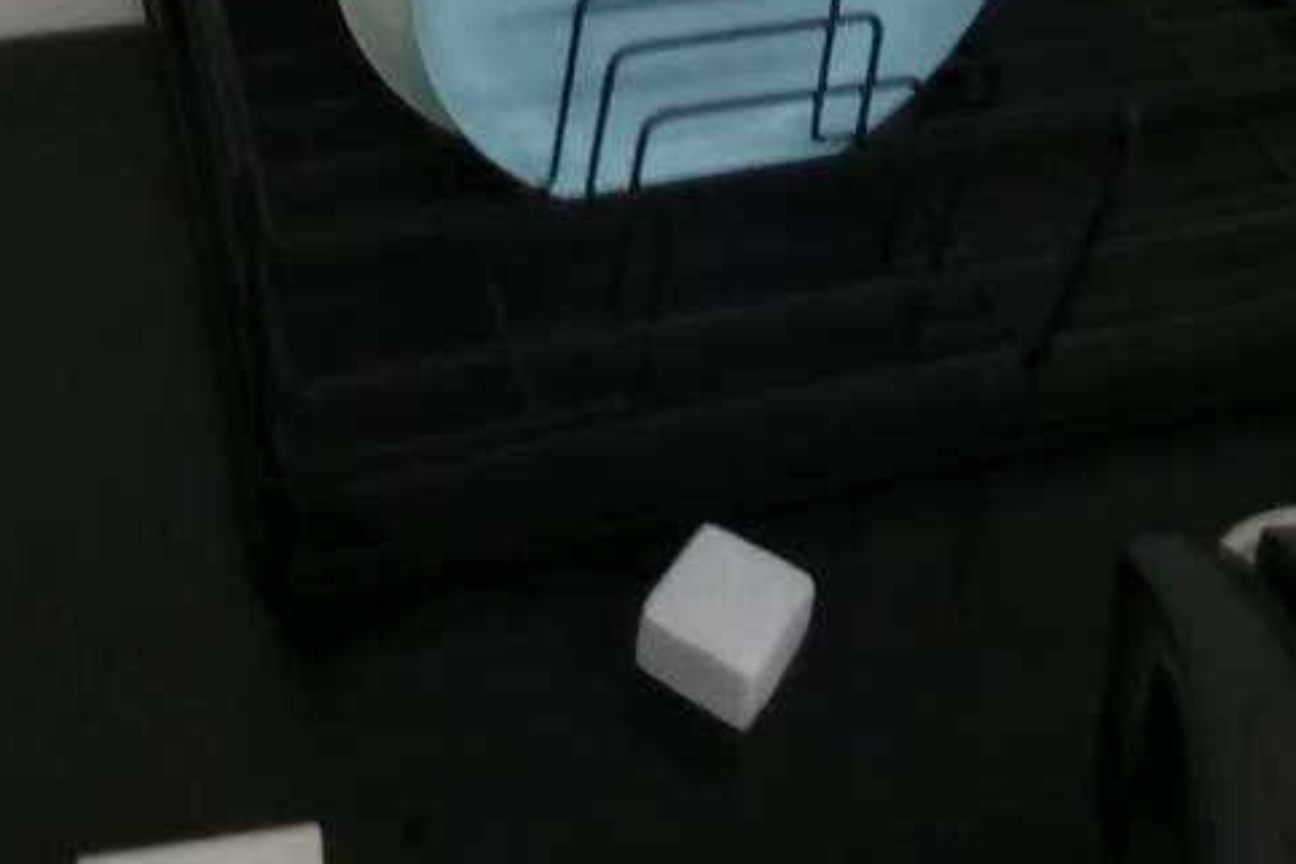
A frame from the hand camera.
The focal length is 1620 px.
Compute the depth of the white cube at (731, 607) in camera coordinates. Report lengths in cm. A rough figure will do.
43 cm

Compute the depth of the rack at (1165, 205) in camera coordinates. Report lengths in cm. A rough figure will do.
58 cm

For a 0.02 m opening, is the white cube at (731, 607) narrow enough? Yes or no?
no

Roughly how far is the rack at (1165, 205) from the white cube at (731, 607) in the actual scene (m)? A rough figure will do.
0.25 m

